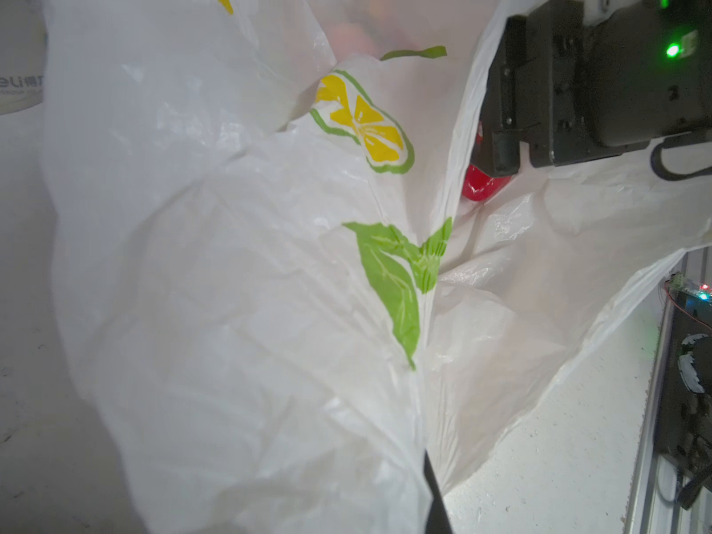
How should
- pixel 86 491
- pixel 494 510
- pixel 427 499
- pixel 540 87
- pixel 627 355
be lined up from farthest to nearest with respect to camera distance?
pixel 627 355, pixel 494 510, pixel 86 491, pixel 540 87, pixel 427 499

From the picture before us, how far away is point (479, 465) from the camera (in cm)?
18.9

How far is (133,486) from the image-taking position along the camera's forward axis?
15.3 centimetres

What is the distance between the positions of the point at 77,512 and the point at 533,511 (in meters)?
0.263

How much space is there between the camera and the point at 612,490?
196mm

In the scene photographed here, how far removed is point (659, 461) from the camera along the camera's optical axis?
0.207 m

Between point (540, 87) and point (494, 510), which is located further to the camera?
point (494, 510)

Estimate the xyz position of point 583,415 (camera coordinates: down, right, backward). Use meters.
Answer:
(0.116, 0.190, -0.216)

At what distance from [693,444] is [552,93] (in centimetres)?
30.9

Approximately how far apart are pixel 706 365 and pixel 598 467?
0.489 feet

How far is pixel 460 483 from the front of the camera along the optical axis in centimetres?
18.1

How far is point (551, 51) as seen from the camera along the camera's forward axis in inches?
4.84

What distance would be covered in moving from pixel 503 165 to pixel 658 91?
6.4 centimetres

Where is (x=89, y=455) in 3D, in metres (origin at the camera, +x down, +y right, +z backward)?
(0.089, -0.132, -0.164)

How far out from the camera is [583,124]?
0.435ft

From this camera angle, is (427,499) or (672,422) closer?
(427,499)

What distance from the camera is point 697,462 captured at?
7.91 inches

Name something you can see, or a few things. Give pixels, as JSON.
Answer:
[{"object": "red fruit", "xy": [478, 185]}]
